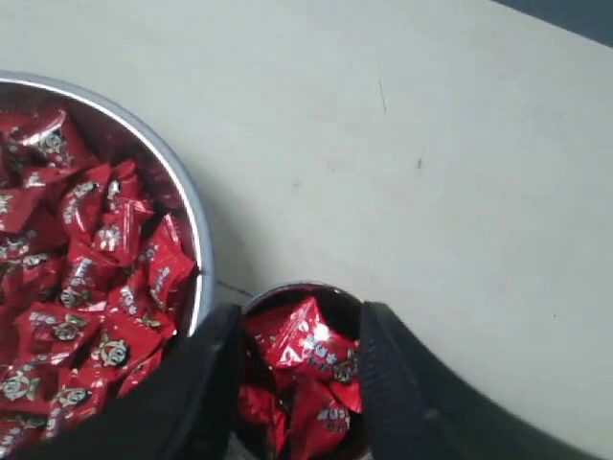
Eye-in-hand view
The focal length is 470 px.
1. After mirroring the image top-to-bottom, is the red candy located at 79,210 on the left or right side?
left
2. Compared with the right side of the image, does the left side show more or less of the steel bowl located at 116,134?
more
